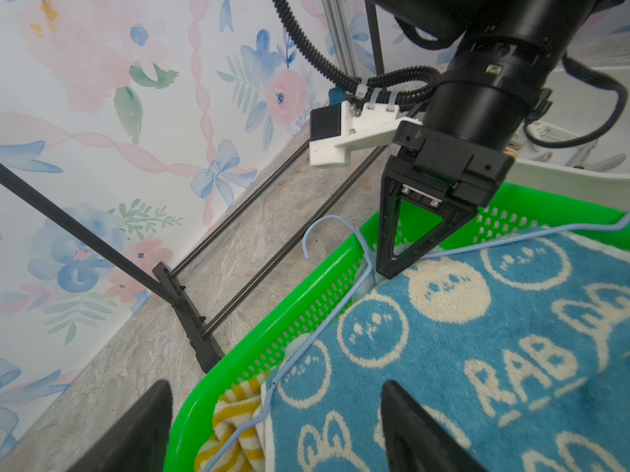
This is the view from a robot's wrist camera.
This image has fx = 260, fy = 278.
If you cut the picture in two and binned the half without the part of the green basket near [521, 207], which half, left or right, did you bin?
left
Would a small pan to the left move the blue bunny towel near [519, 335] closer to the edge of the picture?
yes
